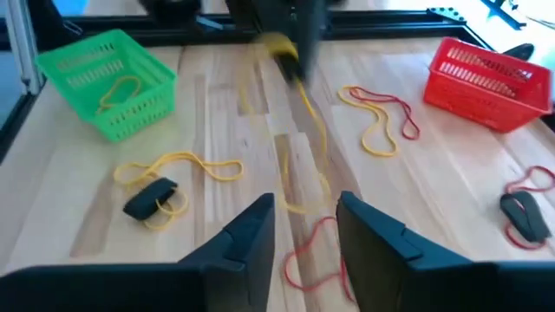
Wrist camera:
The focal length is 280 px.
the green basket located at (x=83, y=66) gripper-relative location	28.7 cm to the left, 3.7 cm up and 30.7 cm forward
